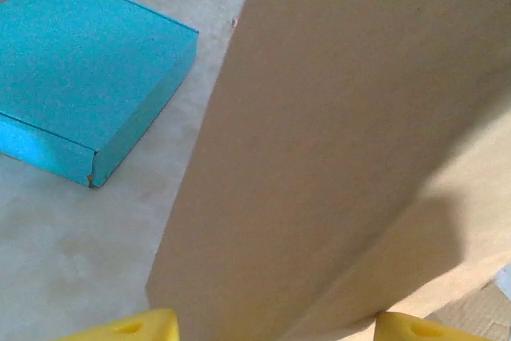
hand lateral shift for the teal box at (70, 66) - left 14.3 centimeters
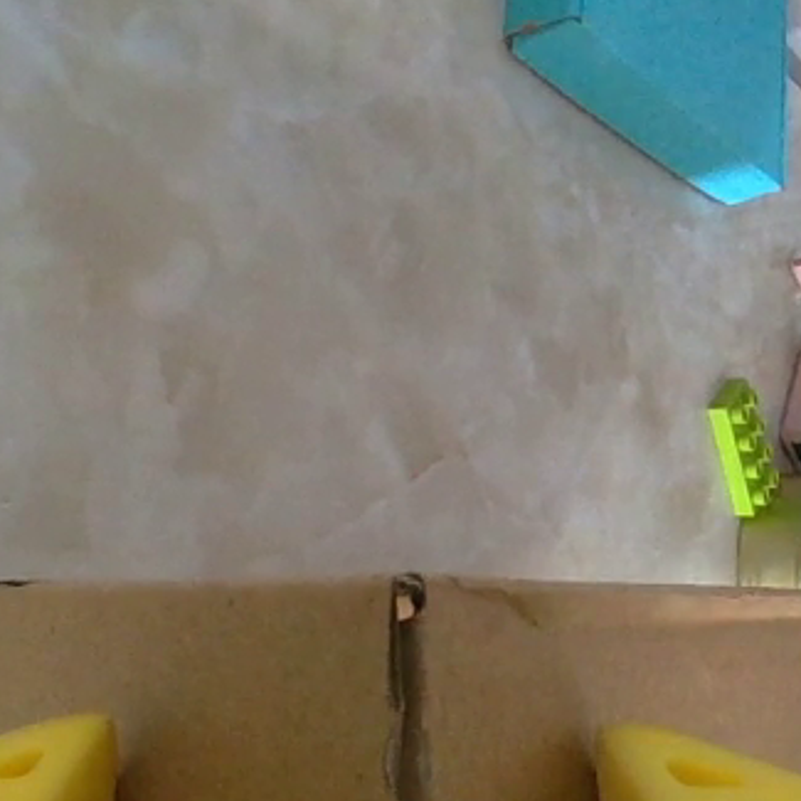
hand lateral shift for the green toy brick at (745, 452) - right 19.5 centimeters
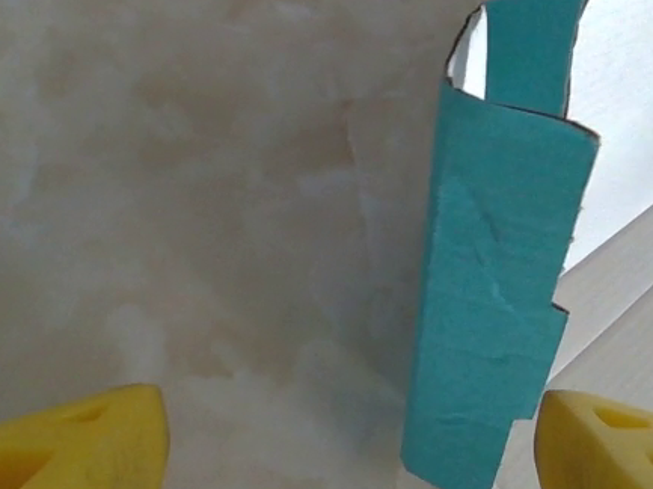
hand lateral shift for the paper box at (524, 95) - right 3.4 centimeters
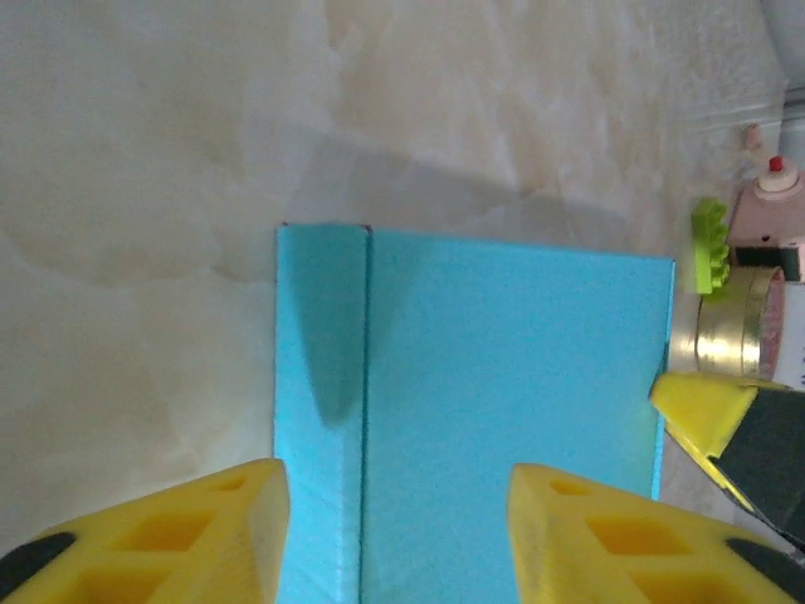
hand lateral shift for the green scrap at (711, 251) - right 22.4 centimeters
